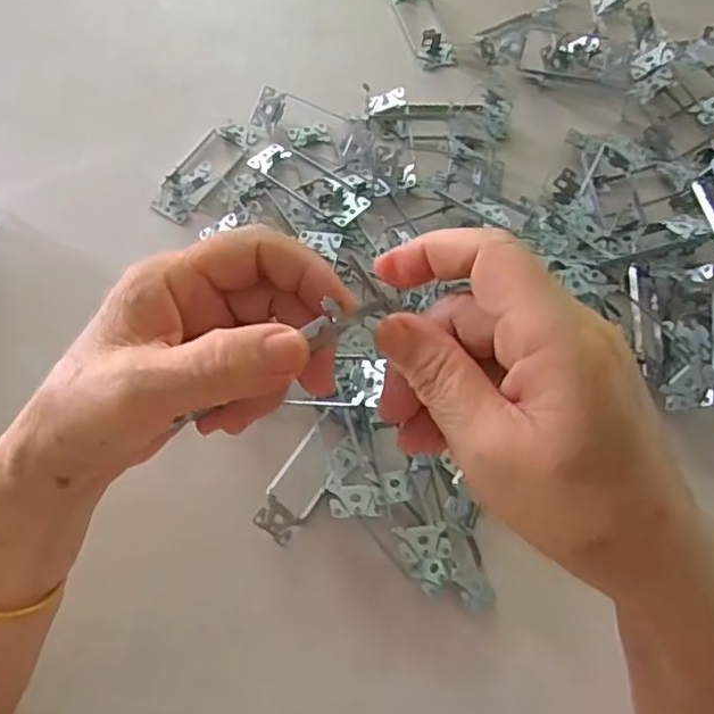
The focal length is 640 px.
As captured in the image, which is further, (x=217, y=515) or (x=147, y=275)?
(x=217, y=515)

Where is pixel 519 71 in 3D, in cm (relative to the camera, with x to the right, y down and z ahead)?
(14.0, -24.9, 56.1)

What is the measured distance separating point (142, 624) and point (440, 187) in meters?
0.36

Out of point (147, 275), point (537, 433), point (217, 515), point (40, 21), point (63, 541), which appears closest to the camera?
point (537, 433)

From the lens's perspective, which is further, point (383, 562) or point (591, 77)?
point (591, 77)

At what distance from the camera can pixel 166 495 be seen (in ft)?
1.38

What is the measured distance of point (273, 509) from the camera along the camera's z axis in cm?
40.2

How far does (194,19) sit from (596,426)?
53.2cm

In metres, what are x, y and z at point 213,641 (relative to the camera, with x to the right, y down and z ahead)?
(-0.088, 0.173, 0.393)

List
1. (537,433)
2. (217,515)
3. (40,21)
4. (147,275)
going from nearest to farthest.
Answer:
1. (537,433)
2. (147,275)
3. (217,515)
4. (40,21)

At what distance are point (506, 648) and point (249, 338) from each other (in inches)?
11.14

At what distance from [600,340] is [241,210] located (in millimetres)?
335

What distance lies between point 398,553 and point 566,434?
0.658 feet

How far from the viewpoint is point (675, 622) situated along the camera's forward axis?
22.4cm

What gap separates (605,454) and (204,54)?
510mm

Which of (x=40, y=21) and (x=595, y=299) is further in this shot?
(x=40, y=21)

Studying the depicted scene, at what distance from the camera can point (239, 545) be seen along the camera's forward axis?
41.3 centimetres

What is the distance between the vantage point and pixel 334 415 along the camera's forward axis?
41.8 centimetres

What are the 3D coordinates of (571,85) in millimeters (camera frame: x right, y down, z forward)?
(181, -231, 552)

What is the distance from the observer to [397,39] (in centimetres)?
57.4

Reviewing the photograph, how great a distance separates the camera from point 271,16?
58.0 cm

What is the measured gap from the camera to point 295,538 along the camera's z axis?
41.2cm

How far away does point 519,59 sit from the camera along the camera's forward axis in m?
0.56
